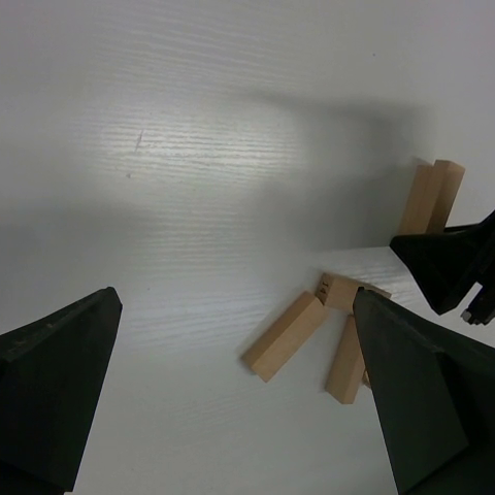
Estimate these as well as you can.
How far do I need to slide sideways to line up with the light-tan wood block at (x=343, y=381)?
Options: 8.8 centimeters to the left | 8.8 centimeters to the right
8.8 centimeters to the right
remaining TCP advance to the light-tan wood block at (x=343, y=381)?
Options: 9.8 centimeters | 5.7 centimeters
5.7 centimeters
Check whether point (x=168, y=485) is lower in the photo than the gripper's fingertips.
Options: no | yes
yes
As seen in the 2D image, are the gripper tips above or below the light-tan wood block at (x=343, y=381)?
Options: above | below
above
